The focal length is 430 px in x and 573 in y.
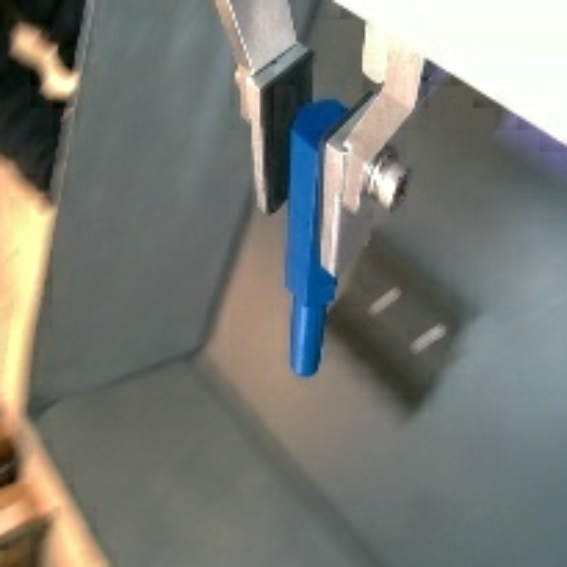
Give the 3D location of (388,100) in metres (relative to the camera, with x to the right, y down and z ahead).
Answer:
(0.025, -0.032, 0.102)

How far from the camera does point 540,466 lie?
368 millimetres

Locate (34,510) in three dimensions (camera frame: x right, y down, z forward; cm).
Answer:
(-79.7, 54.5, 135.7)

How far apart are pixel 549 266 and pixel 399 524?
0.239 meters

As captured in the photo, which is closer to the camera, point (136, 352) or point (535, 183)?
point (535, 183)

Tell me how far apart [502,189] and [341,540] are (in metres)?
0.320

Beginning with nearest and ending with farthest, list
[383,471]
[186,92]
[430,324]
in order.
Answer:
[430,324] < [383,471] < [186,92]

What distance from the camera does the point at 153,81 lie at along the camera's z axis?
0.473 metres

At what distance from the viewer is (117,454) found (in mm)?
540

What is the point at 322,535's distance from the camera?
18.73 inches

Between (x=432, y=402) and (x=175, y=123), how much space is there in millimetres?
355

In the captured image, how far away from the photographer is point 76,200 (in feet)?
1.604

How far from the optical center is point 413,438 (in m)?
0.431

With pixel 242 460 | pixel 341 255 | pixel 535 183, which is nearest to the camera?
pixel 341 255

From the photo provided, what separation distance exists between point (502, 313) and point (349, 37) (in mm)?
256

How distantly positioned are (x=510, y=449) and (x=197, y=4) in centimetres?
44.8

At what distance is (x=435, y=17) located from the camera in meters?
0.070

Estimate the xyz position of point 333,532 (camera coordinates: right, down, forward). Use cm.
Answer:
(5.6, 21.1, 47.7)

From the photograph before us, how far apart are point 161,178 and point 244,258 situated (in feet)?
0.397

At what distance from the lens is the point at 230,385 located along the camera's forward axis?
0.564m

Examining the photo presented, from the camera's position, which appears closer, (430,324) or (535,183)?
(535,183)

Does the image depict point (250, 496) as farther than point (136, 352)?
No

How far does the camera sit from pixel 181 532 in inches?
19.32
